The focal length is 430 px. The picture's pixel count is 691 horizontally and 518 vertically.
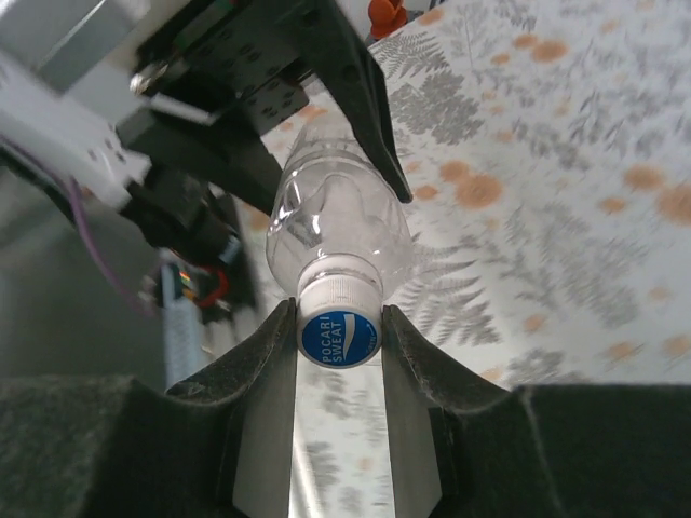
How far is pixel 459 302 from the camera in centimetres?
37.9

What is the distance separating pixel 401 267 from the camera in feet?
0.605

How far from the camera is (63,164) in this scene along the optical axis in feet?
1.254

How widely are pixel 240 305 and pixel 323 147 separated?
12.22 inches

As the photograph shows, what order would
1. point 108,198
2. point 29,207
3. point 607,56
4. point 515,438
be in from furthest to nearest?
point 29,207
point 607,56
point 108,198
point 515,438

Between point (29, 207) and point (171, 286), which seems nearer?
point (171, 286)

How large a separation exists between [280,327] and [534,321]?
0.947 ft

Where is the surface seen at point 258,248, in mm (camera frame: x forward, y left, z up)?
(516, 108, 10)

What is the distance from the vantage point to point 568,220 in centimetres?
38.1

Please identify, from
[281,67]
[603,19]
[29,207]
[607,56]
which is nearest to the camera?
[281,67]

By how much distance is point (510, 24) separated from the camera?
22.22 inches

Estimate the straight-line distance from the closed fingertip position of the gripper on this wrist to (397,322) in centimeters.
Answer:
3.0

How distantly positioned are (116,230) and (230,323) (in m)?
0.326

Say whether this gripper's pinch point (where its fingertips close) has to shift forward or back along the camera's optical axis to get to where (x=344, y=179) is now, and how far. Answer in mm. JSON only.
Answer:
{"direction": "forward", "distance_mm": 30}

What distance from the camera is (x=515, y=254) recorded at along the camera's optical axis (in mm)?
384

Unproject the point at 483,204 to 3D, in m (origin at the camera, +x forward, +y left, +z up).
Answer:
(0.426, -0.136, 0.053)

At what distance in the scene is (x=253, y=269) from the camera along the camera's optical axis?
50.2cm

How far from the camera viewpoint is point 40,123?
357 millimetres

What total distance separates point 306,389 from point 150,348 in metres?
0.488

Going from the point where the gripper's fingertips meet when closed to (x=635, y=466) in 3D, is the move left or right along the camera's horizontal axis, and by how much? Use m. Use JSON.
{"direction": "right", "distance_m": 0.023}

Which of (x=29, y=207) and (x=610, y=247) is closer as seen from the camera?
(x=610, y=247)

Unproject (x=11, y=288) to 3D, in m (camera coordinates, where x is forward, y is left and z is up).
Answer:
(0.694, 0.556, -0.052)

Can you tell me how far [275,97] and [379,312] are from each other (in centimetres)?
14.1

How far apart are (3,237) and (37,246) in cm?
13.7

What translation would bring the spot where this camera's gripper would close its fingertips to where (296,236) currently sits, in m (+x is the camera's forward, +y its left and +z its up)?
(0.024, 0.019, 0.027)

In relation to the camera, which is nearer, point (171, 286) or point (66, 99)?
point (66, 99)

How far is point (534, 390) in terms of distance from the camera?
0.113 feet
